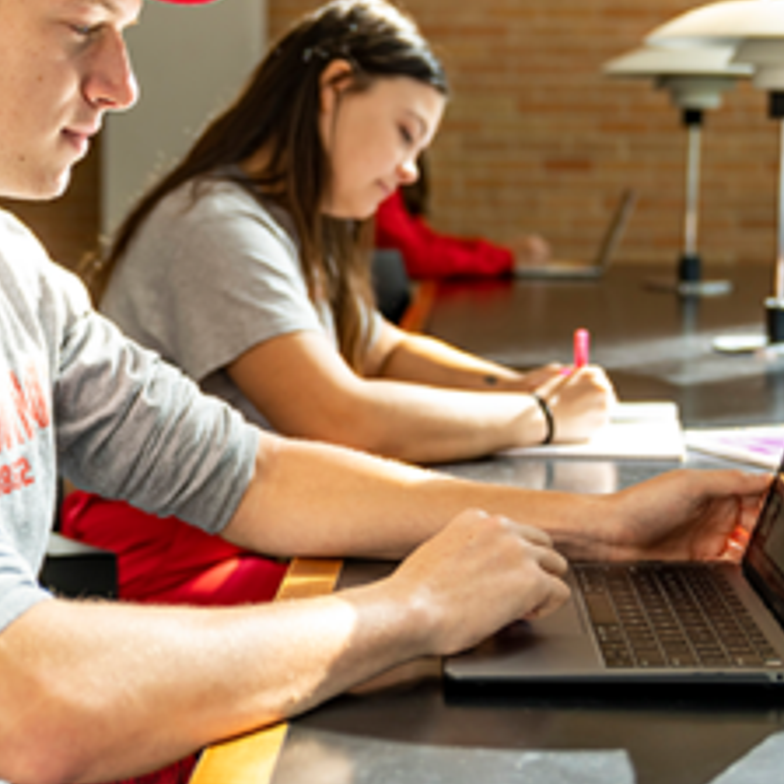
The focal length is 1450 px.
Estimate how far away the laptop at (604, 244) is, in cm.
398.9
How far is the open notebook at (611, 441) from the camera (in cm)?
172.6
